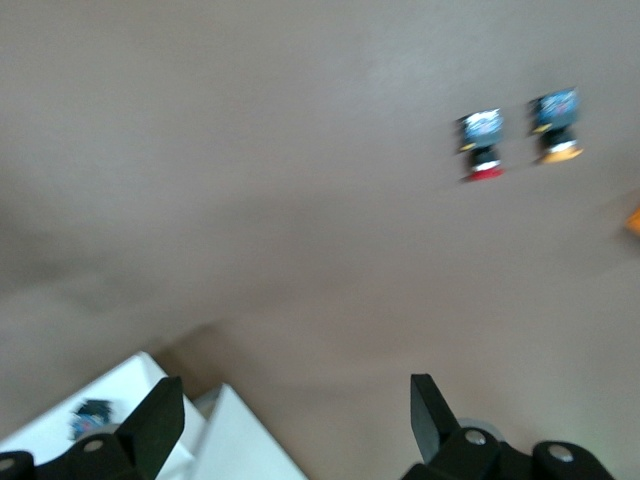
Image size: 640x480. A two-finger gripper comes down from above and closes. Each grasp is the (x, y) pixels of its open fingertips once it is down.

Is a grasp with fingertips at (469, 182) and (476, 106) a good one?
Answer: Yes

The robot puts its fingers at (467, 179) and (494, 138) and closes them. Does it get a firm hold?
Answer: No

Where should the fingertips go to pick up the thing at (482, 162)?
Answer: [[453, 150], [501, 140]]

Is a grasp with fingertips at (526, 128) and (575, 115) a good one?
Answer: Yes

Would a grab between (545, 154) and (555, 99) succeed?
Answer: No

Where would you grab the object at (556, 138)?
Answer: [[550, 163], [551, 88]]

